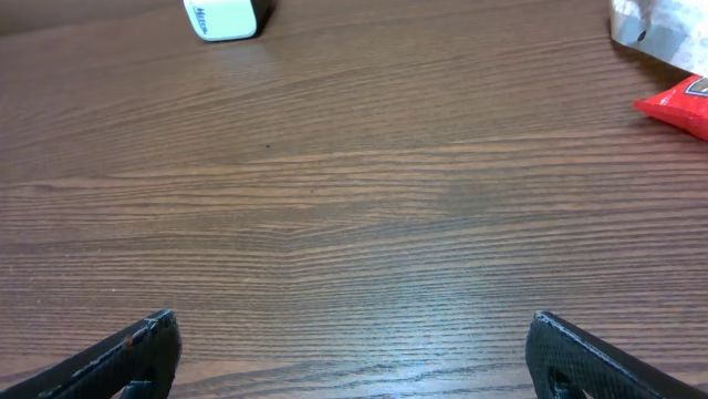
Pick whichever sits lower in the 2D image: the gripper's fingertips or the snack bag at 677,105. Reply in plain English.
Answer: In the 2D image, the gripper's fingertips appear lower than the snack bag at 677,105.
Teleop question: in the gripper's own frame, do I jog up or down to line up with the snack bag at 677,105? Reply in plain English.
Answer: The gripper should go up.
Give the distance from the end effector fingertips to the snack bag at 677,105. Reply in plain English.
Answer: About 271 mm from the snack bag at 677,105.
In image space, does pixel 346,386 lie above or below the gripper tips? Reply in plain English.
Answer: Pixel 346,386 appears below the gripper tips in the image.
